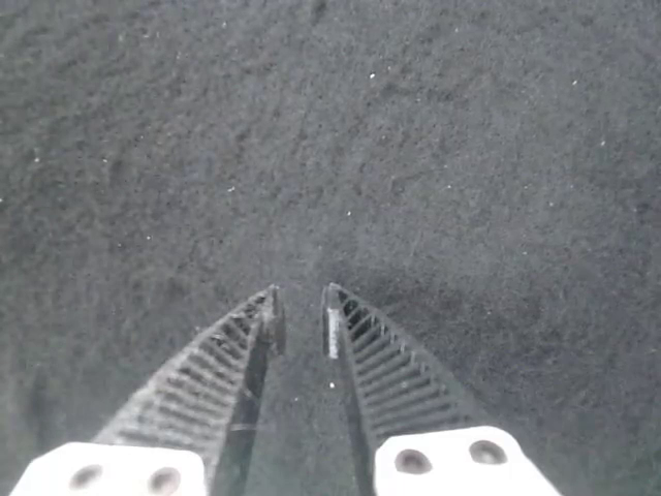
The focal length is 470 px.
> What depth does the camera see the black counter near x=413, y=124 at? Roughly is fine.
I'd say 14cm.
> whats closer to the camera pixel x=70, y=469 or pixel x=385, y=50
Pixel x=70, y=469 is nearer the lens.
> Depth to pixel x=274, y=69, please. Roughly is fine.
The depth is 14cm.
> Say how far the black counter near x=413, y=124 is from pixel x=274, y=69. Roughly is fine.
Best guess: 4cm.
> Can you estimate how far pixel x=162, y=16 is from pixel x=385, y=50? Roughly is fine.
I get 7cm.
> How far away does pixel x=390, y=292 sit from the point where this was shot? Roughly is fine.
Roughly 14cm.
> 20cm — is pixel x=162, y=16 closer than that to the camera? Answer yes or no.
yes
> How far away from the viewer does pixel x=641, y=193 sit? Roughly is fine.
14cm, roughly.
